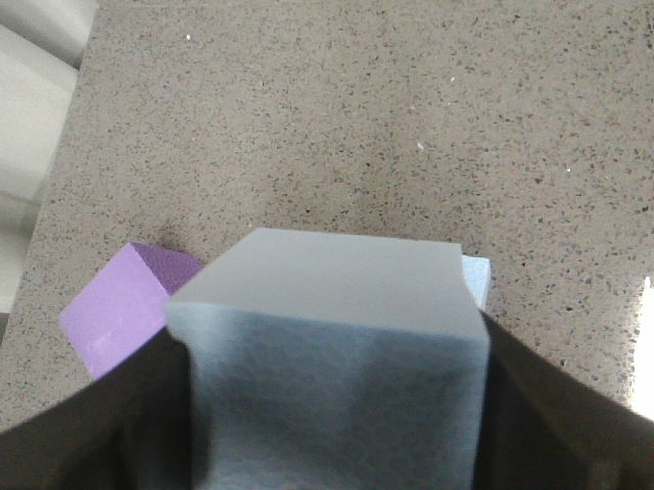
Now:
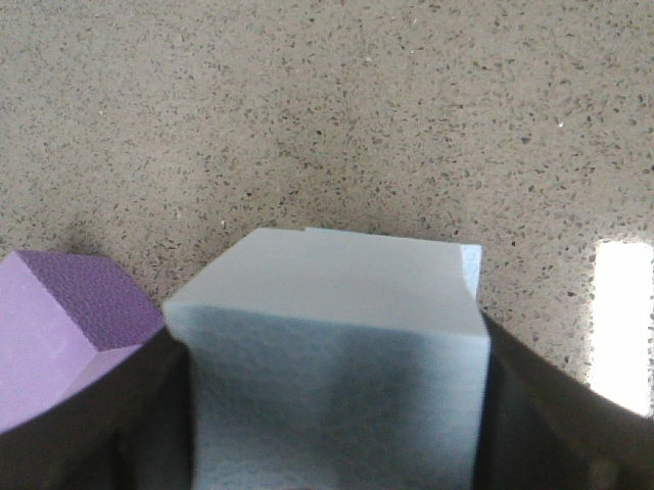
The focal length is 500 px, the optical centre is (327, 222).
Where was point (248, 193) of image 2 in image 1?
[307, 210]
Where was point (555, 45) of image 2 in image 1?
[567, 104]
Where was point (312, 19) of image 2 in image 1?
[368, 74]
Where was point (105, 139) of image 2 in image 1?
[195, 160]
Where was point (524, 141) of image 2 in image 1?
[537, 181]
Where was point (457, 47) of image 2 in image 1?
[486, 102]
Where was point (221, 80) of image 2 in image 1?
[291, 118]
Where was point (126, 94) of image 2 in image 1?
[214, 125]
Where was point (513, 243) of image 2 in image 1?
[523, 264]
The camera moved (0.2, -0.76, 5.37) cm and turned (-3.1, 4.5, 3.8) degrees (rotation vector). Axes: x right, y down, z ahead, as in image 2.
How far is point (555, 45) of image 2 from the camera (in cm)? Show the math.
In image 1: (567, 104)
Lens distortion: small
With the camera's turn undone = (567, 104) rotated by (3.1, -4.5, -3.8) degrees = (515, 65)
Shift in x = 515 − 555 = -40 px
Pixels from centre = 515 − 327 = 188 px
Depth = (focal length × move right − pixels from centre × move ahead) ÷ shift = (500 × 0.2 − 188 × 5.37) ÷ (-40) = (100 − 1009.56) ÷ (-40) = -909.56 ÷ (-40) = 22.7 cm
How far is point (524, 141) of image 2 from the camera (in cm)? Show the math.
In image 1: (537, 181)
Lens distortion: small
With the camera's turn undone = (537, 181) rotated by (3.1, -4.5, -3.8) degrees = (489, 143)
Shift in x = 489 − 524 = -35 px
Pixels from centre = 489 − 327 = 162 px
Depth = (focal length × move right − pixels from centre × move ahead) ÷ shift = (500 × 0.2 − 162 × 5.37) ÷ (-35) = (100 − 869.94) ÷ (-35) = -769.94 ÷ (-35) = 22.0 cm
